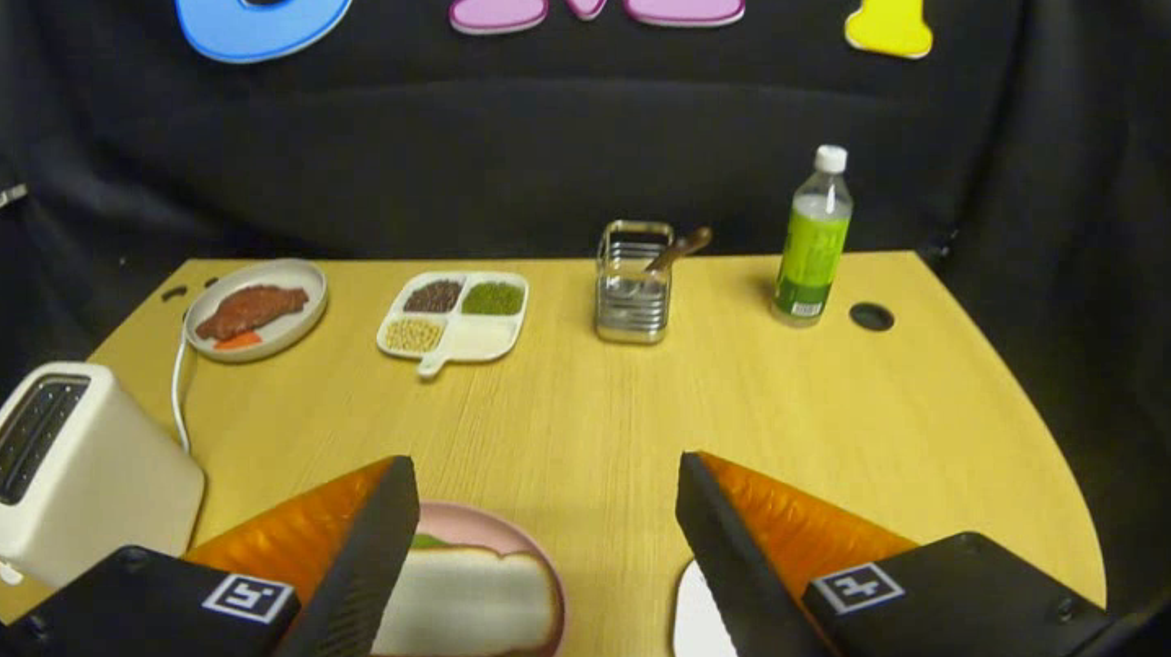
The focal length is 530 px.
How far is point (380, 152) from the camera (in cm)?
69.0
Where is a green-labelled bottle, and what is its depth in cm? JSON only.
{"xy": [822, 204], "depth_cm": 46.0}
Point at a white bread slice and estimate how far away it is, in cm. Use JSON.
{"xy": [475, 604], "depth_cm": 27.0}
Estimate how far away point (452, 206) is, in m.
0.733
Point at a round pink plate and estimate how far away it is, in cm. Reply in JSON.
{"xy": [452, 525], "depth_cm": 32.9}
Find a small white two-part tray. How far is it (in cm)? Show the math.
Location: (439, 338)
Edge pixels: (380, 325), (521, 325)
Size in pixels = 521 - 380 = 141 px
Actual size: about 15.9 cm
Depth = focal length * actual size / size in pixels = 530 * 15.9 / 141 = 59.8 cm
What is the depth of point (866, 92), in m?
0.624
